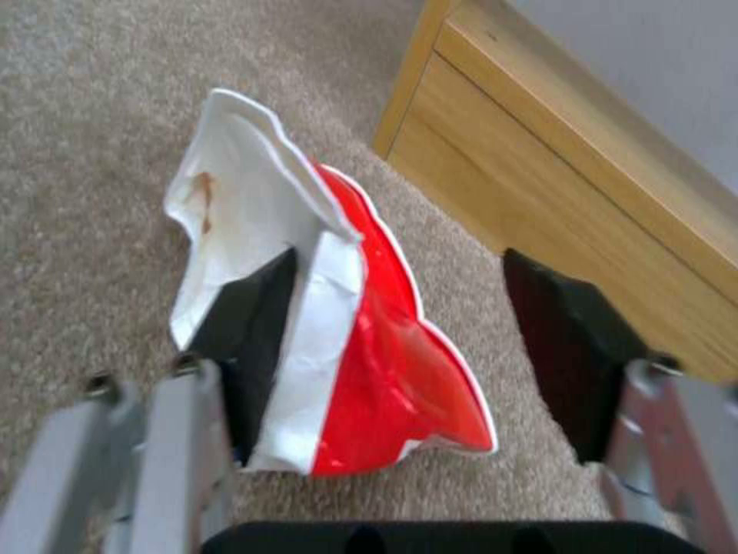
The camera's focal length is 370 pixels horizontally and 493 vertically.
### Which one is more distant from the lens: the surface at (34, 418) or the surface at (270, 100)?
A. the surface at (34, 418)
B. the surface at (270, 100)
B.

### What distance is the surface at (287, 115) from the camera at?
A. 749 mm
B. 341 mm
B.

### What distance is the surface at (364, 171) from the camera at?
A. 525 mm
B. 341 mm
B.

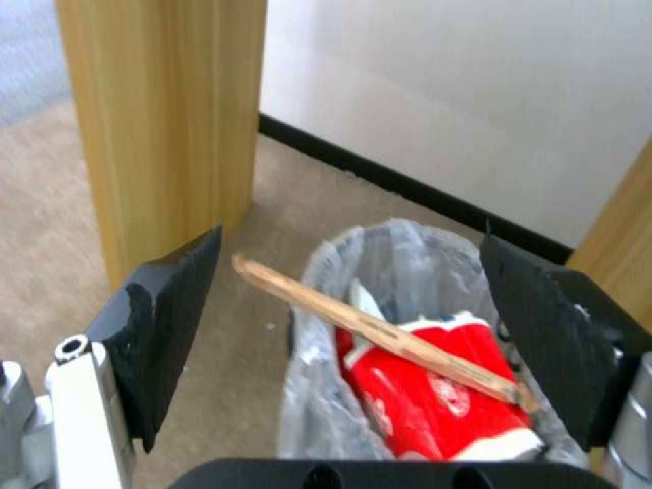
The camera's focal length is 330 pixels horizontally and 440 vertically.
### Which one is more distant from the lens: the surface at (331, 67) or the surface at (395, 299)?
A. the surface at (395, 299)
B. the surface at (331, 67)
B.

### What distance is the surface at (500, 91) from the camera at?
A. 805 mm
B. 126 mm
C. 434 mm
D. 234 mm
A.

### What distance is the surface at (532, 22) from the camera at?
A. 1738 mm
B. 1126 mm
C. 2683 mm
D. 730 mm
D.

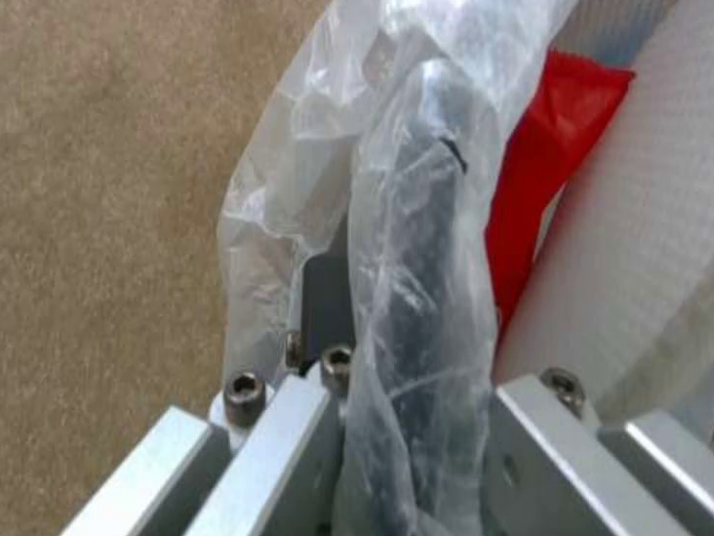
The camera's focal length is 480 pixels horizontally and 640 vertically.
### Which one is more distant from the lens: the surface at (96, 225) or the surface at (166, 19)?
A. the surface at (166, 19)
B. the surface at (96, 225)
A.

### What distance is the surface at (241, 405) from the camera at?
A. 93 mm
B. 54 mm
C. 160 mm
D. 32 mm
A.

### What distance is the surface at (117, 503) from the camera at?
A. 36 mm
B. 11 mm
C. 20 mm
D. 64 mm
D.

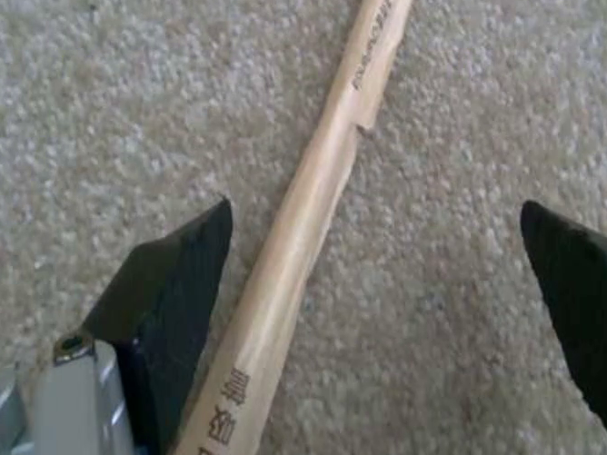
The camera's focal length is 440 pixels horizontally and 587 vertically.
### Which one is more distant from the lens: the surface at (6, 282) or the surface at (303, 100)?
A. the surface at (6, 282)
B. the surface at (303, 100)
B.

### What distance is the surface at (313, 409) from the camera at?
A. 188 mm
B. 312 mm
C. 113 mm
C.

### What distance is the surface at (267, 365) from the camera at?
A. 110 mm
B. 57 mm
A.

